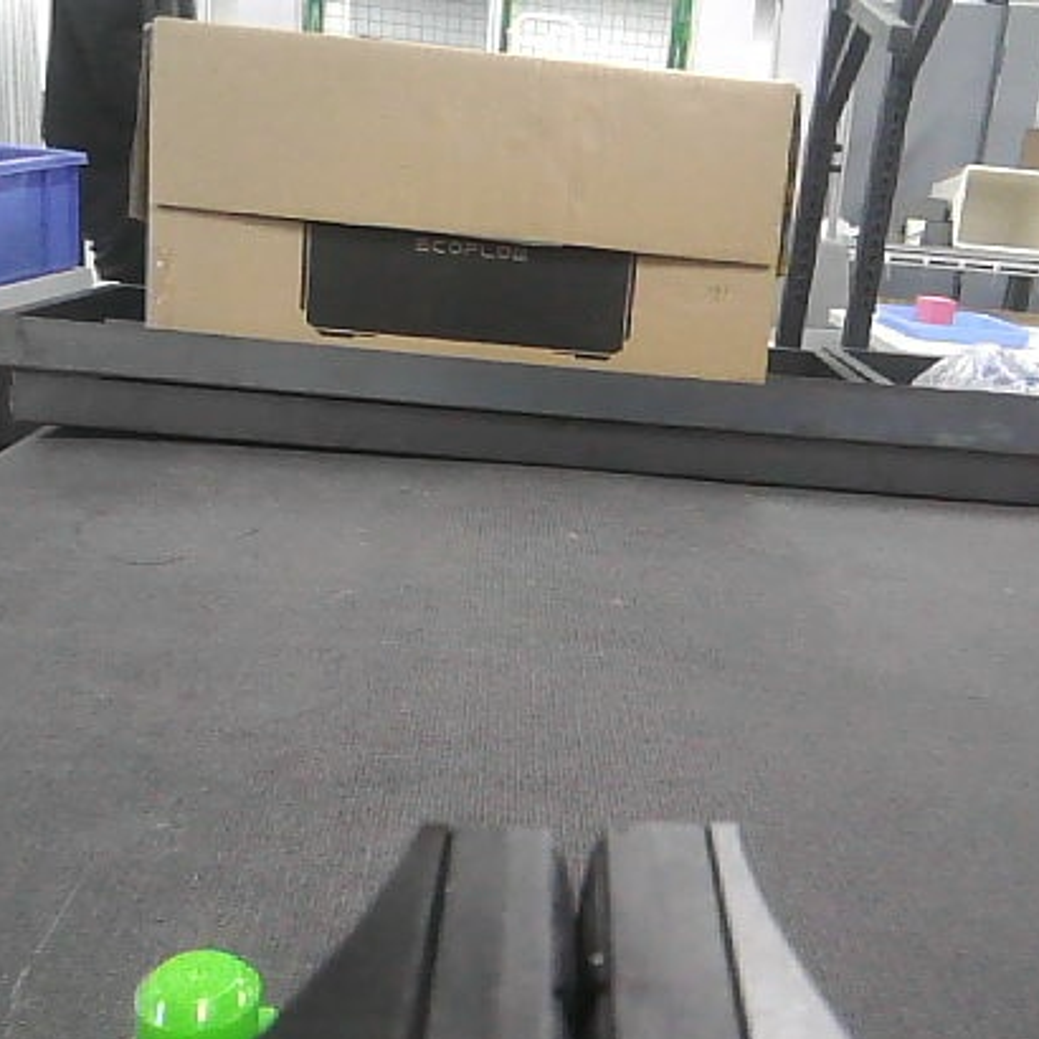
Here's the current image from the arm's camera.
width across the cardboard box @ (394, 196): 20.8 centimetres
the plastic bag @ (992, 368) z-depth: 171.4 centimetres
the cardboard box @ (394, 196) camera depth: 88.9 centimetres
